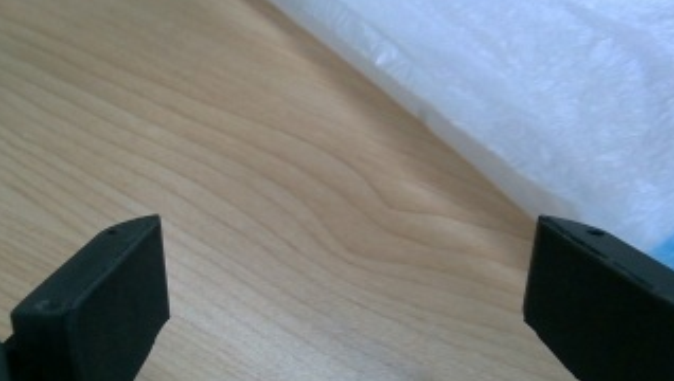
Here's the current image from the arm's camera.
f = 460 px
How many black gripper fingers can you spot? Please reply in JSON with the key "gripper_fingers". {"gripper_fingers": 2}
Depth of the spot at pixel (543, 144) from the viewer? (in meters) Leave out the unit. 0.197
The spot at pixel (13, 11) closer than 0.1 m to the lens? No
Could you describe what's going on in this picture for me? The camera looks down at a light brown wood-grain surface, with two dark gripper fingers at the lower left and right. A wrinkled, white, plastic-like object fills the upper right corner. A small patch of bright blue shows at the right edge.
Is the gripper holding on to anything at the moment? No, its jaws are open with nothing between them but a view of the surface below.
